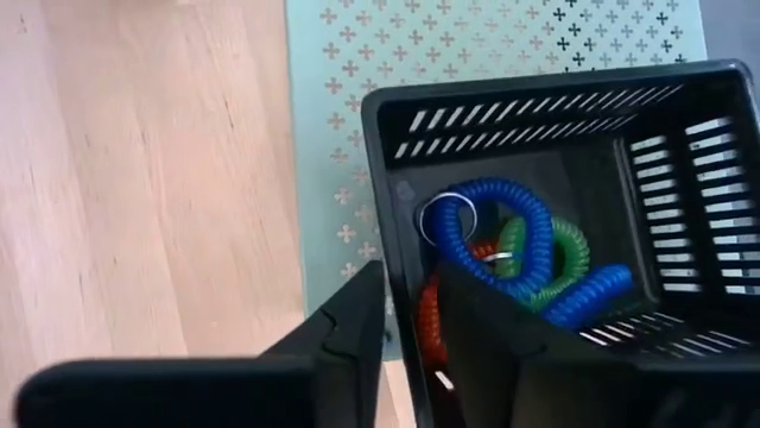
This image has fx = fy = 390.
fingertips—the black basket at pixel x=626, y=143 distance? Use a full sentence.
The distance separating the black basket at pixel x=626, y=143 from the fingertips is 14.9 centimeters.
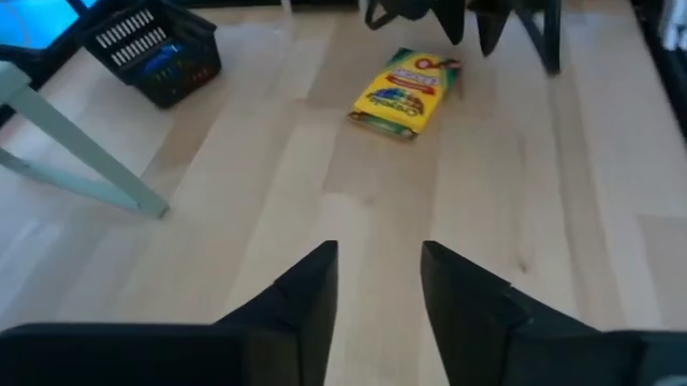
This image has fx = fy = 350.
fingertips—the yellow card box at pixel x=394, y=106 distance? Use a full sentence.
The distance separating the yellow card box at pixel x=394, y=106 from the fingertips is 24.1 centimeters.
